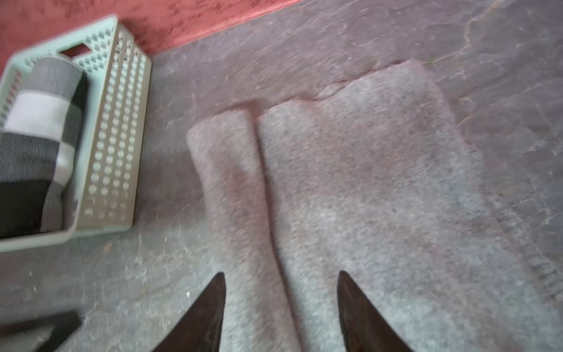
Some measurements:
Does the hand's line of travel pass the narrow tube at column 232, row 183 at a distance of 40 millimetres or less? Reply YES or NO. NO
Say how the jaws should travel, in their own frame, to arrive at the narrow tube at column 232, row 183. 55 millimetres to the left, 24 millimetres down, 136 millimetres forward
